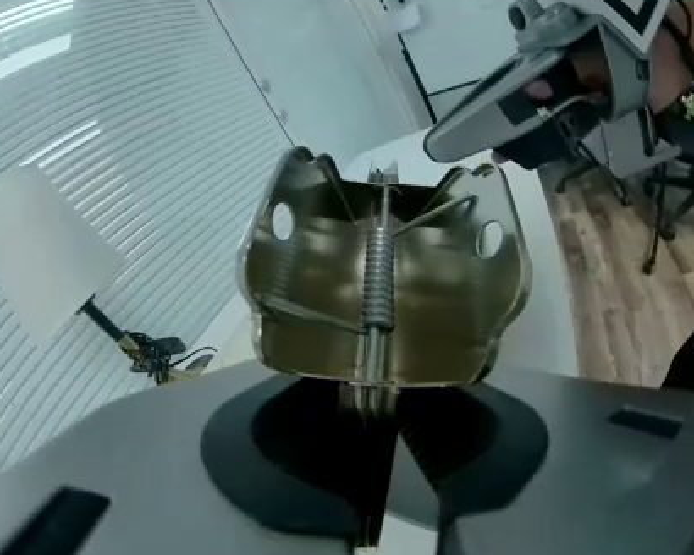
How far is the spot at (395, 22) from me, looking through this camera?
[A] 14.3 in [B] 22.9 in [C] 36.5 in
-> C
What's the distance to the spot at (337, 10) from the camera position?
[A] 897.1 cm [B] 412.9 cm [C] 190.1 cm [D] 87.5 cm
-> D
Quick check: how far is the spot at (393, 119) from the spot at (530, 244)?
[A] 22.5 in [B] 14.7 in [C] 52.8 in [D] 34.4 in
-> C
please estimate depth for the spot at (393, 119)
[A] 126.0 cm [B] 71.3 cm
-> A
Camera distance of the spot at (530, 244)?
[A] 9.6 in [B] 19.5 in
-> A
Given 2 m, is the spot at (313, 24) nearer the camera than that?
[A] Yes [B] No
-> A
